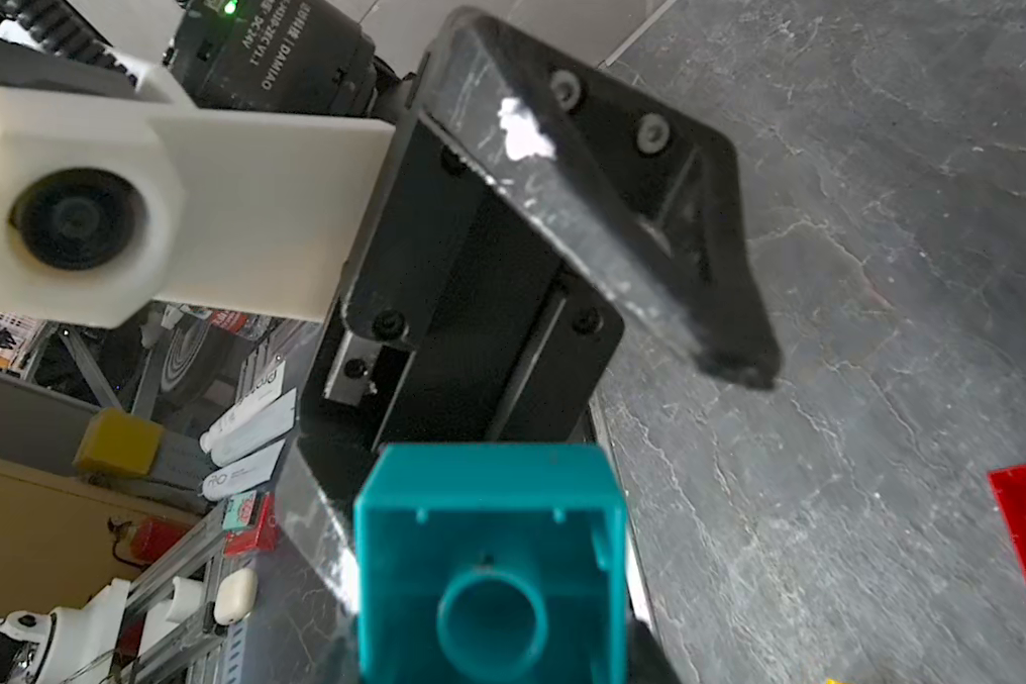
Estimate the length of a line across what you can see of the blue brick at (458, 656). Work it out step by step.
Actual size ~ 3.0 cm
Edge pixels: (361, 656), (624, 656)
Size in the image = 624 - 361 = 263 px
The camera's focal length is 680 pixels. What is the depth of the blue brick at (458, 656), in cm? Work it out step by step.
Depth = focal length * actual size / size in the image = 680 * 3.0 / 263 = 7.8 cm
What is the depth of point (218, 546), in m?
0.765
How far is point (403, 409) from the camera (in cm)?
15.7
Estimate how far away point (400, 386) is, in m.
0.155
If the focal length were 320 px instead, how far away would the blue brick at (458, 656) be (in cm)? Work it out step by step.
Depth = focal length * actual size / size in the image = 320 * 3.0 / 263 = 3.7 cm
